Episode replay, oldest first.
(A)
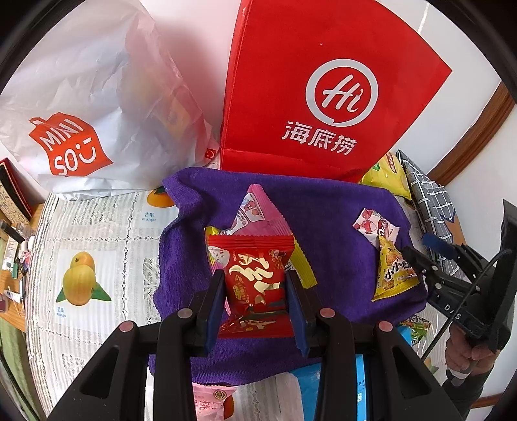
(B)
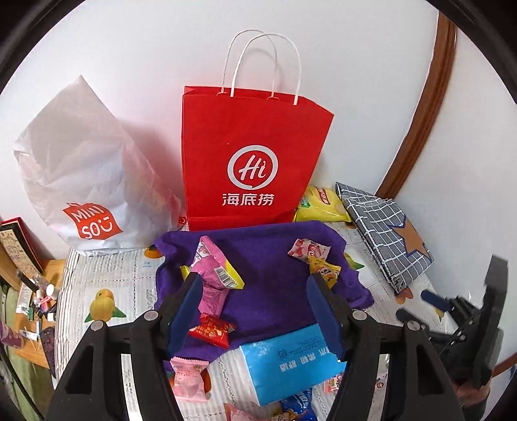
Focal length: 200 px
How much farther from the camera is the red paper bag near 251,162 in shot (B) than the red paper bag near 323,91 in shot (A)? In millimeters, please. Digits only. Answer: 150
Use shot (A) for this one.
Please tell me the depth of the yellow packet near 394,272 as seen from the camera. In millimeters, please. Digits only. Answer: 199
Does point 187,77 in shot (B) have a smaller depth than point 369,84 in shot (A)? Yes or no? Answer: no
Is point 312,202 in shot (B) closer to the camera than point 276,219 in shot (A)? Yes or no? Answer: no
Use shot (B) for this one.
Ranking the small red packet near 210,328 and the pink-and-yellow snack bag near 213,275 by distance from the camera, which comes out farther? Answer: pink-and-yellow snack bag
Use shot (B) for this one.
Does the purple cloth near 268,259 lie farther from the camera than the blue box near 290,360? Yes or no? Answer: yes
